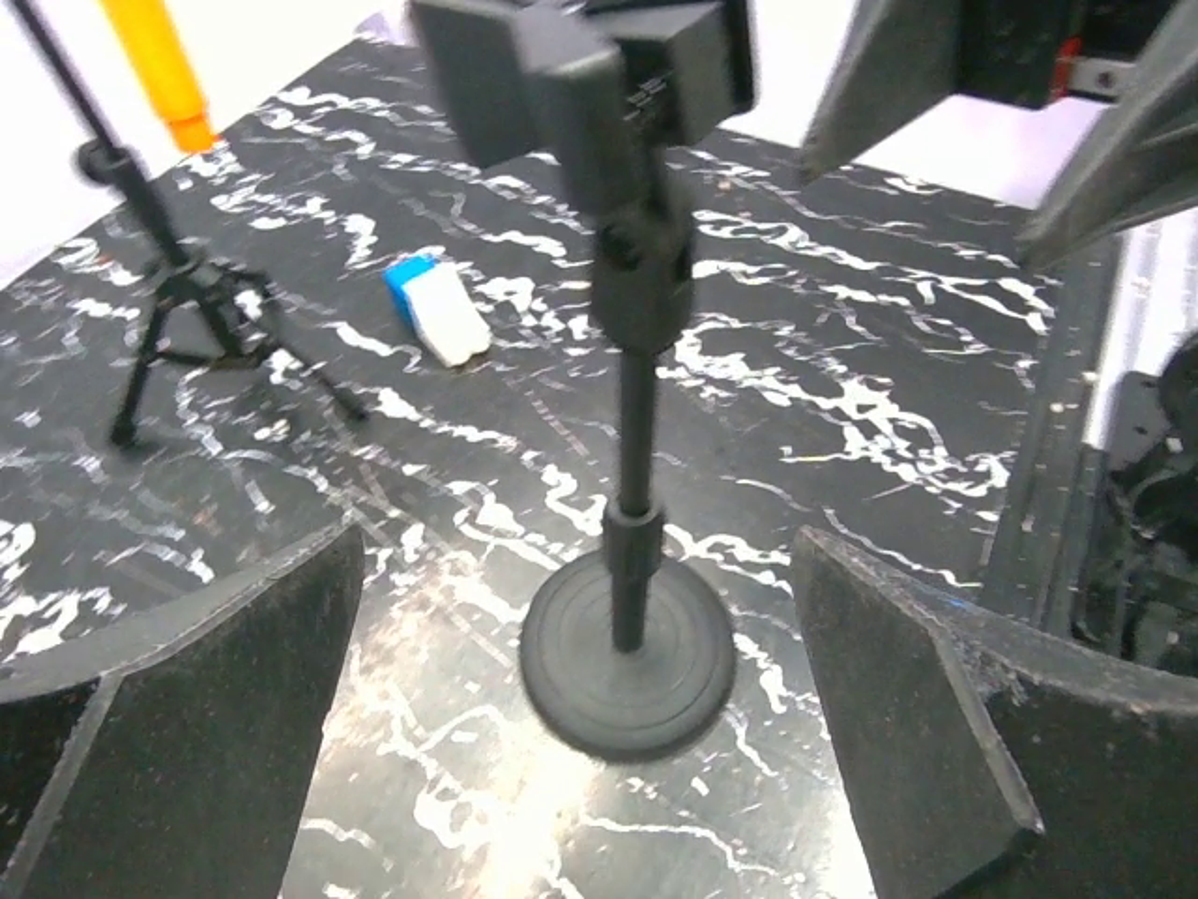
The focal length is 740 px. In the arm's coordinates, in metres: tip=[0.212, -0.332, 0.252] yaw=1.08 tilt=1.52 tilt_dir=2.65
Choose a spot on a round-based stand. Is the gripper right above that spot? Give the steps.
Round-based stand: at (622, 707)
Spot straight below the gripper: (592, 799)
Offset right in the picture ≈ 0.014 m
Offset up in the picture ≈ 0.042 m
Picture right, in the arm's axes = (cos(yaw), sin(yaw)) = (cos(1.08), sin(1.08)) = (0.471, 0.882)
Picture up, in the arm's axes = (-sin(yaw), cos(yaw)) = (-0.882, 0.471)
Move = offset right × picture right + offset up × picture up = 0.014 × (0.471, 0.882) + 0.042 × (-0.882, 0.471) = (-0.030, 0.032) m
Target = tip + move = (0.212, -0.332) + (-0.030, 0.032) = (0.182, -0.300) m
Distance to move = √((-0.030)² + 0.032²) = 0.044 m
Lined up (within 0.02 m)? 0.044 ≥ 0.02, so no
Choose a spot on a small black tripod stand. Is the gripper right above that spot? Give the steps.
Small black tripod stand: at (184, 276)
Spot straight below the gripper: (592, 799)
Offset right in the picture ≈ -0.229 m
Offset up in the picture ≈ 0.250 m
Picture right, in the arm's axes = (cos(yaw), sin(yaw)) = (cos(1.08), sin(1.08)) = (0.471, 0.882)
Picture up, in the arm's axes = (-sin(yaw), cos(yaw)) = (-0.882, 0.471)
Move = offset right × picture right + offset up × picture up = -0.229 × (0.471, 0.882) + 0.250 × (-0.882, 0.471) = (-0.328, -0.084) m
Target = tip + move = (0.212, -0.332) + (-0.328, -0.084) = (-0.116, -0.416) m
Distance to move = √((-0.328)² + (-0.084)²) = 0.339 m
Lined up (within 0.02 m)? 0.339 ≥ 0.02, so no
